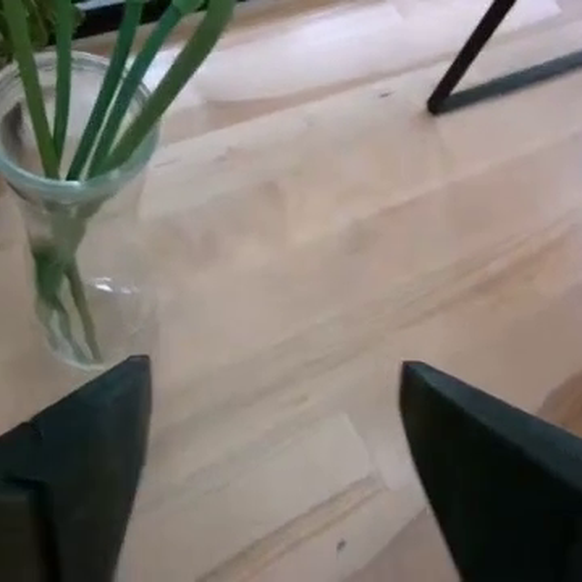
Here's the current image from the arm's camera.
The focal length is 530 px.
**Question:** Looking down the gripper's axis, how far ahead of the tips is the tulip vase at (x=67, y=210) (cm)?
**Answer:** 4.4 centimetres

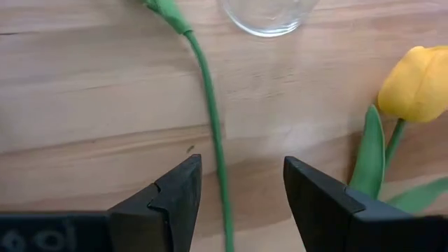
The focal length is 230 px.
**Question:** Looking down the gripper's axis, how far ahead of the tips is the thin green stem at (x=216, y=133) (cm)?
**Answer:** 3.3 centimetres

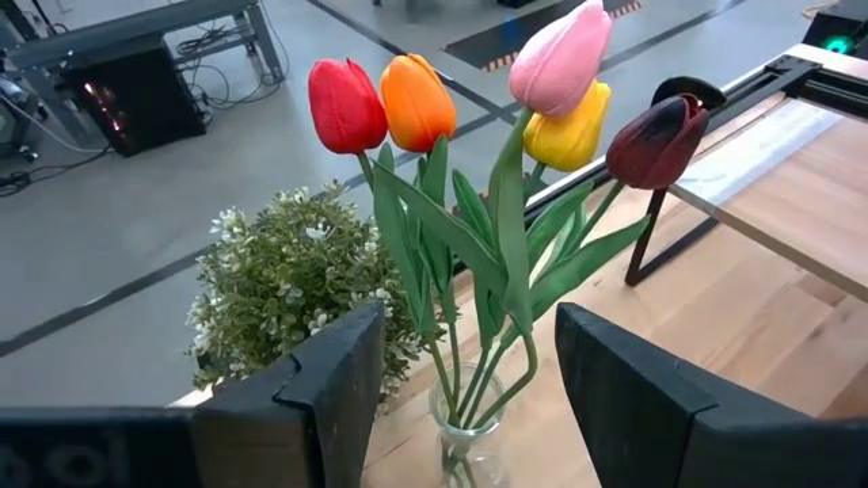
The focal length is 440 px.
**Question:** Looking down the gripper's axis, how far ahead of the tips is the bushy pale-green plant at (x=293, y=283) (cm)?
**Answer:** 14.4 centimetres

